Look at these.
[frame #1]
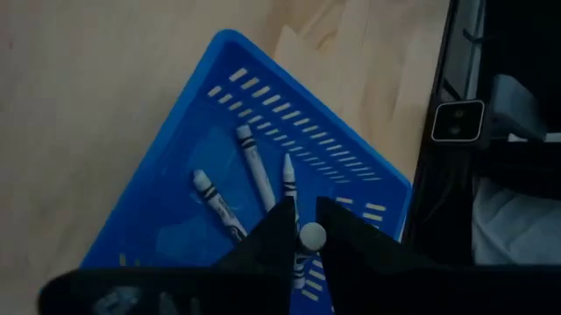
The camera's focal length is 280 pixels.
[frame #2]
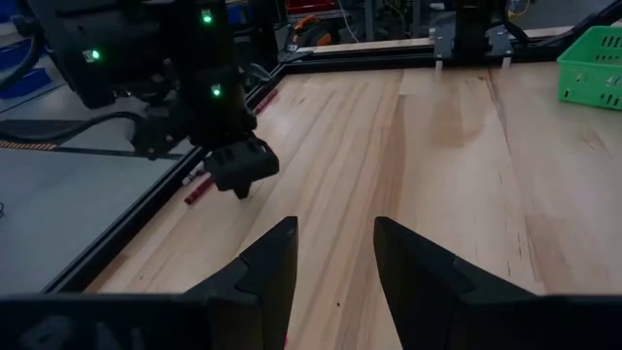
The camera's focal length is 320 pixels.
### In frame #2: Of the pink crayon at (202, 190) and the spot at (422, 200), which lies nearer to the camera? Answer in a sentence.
The pink crayon at (202, 190) and the spot at (422, 200) differ in depth, and the closer of them is the spot at (422, 200).

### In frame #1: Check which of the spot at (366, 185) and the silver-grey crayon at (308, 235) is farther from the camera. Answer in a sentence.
Of the spot at (366, 185) and the silver-grey crayon at (308, 235), the one farther from the camera is the spot at (366, 185).

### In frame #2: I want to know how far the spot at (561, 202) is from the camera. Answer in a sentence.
From where the picture was taken, the spot at (561, 202) is about 28.5 cm away.

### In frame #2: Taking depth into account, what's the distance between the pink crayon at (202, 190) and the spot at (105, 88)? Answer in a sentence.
A string stretched from the pink crayon at (202, 190) to the spot at (105, 88) would measure 18.5 cm.

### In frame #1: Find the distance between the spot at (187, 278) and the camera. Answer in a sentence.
The range from the camera to the spot at (187, 278) is 3.4 cm.

